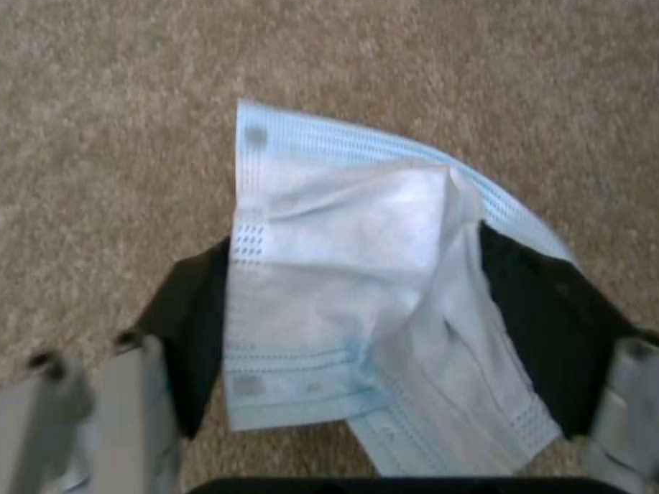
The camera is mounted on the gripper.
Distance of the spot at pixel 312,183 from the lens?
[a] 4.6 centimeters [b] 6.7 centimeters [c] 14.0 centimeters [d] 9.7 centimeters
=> c
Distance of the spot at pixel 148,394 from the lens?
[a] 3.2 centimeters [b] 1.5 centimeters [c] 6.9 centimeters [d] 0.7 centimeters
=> c
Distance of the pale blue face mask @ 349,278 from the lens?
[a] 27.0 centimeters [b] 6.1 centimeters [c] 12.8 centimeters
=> c
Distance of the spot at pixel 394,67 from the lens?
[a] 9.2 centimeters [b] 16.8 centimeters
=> b
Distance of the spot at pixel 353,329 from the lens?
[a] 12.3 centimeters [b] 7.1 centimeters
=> a
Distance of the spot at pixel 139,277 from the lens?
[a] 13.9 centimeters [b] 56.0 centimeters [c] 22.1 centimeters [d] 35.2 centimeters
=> a
